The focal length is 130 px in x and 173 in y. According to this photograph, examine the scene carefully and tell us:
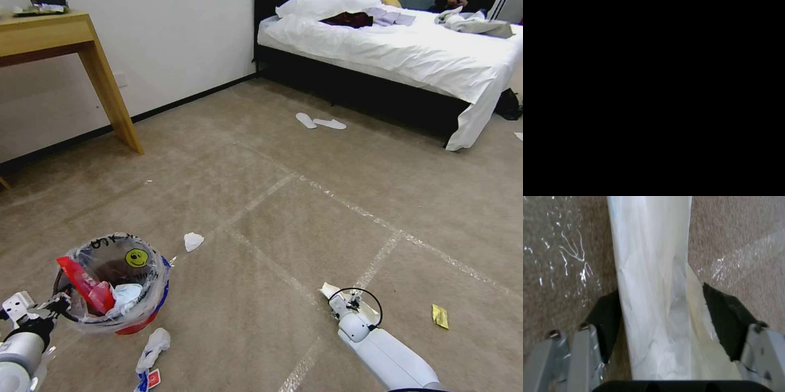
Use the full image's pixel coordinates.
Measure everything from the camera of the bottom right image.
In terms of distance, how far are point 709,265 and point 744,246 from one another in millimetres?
91

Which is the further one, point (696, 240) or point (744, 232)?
point (744, 232)

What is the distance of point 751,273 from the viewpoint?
0.742 feet

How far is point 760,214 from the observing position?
0.23m

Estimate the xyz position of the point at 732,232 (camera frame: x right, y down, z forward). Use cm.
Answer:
(11.8, -7.1, 20.1)

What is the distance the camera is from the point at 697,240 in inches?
6.57

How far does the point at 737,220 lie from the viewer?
206 mm

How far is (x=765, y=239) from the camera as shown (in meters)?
0.24

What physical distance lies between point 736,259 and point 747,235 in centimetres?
4.5

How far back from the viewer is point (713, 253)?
180 millimetres

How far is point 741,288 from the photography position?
214 millimetres

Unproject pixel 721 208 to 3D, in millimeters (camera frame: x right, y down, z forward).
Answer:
(95, -91, 187)

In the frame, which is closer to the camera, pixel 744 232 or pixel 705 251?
pixel 705 251

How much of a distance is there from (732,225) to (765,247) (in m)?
0.10

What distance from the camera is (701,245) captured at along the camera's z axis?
170 millimetres

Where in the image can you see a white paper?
(654,305)

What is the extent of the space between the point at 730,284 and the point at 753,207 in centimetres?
11.4

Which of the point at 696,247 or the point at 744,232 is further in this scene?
the point at 744,232
